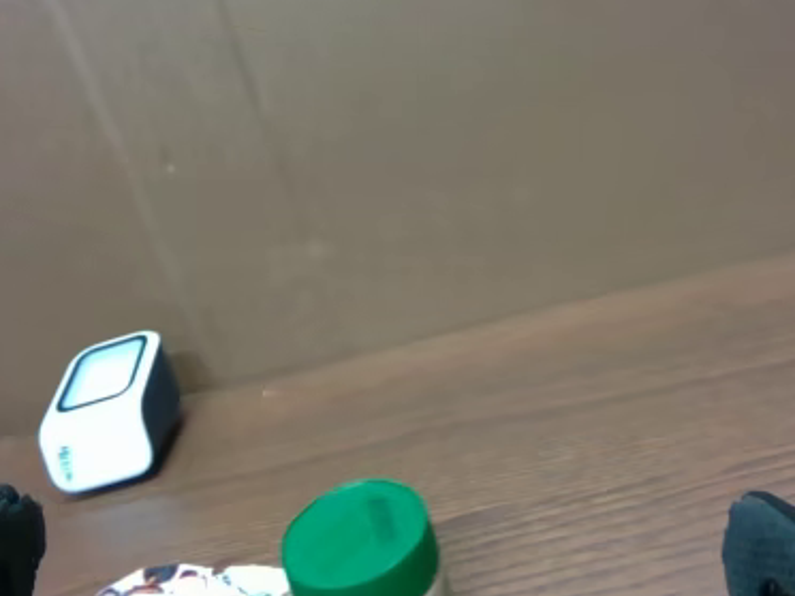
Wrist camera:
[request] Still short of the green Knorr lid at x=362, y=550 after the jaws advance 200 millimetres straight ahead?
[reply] No
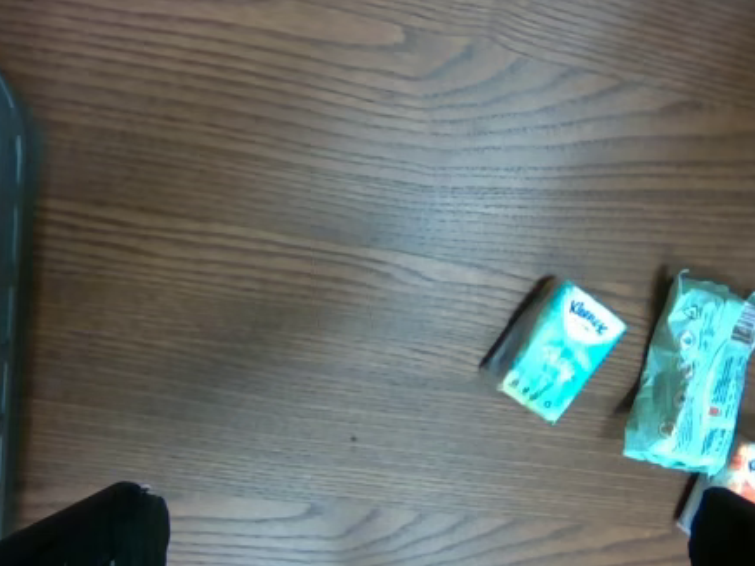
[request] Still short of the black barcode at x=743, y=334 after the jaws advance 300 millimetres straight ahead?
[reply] No
